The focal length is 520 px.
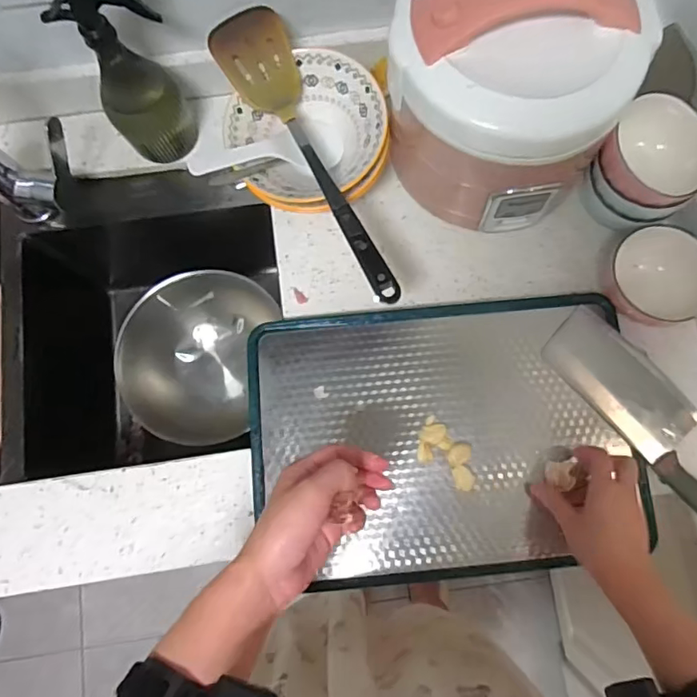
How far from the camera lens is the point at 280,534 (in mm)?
356

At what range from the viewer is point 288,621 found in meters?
0.663

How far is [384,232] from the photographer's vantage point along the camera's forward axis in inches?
25.63

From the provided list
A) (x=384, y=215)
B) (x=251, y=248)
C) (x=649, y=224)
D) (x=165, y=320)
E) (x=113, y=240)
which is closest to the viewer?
(x=649, y=224)

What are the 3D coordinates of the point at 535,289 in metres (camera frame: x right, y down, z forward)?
(0.231, -0.072, 0.619)

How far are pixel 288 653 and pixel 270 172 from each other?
21.53 inches

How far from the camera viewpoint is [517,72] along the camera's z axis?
16.74 inches

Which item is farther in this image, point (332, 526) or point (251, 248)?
point (251, 248)

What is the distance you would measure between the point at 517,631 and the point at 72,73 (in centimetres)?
151.0

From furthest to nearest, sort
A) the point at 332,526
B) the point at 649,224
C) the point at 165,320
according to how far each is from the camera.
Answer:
the point at 165,320, the point at 649,224, the point at 332,526

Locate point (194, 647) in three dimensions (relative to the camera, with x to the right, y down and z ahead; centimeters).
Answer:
(-9.4, 18.3, 31.9)

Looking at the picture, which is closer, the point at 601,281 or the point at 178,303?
the point at 601,281

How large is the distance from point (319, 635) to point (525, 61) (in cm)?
65.2

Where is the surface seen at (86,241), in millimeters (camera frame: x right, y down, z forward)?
(-391, -160, 810)

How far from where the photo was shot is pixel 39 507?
0.592 meters

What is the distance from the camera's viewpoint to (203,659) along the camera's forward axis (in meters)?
0.316

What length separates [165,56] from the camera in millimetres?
633

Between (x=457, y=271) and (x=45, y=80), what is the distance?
1.790ft

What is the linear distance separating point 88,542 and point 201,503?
0.133m

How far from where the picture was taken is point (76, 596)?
1.308 m

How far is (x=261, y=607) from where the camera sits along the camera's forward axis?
34.3 centimetres

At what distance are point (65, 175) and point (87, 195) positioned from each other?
0.293 ft

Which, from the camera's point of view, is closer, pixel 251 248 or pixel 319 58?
pixel 319 58
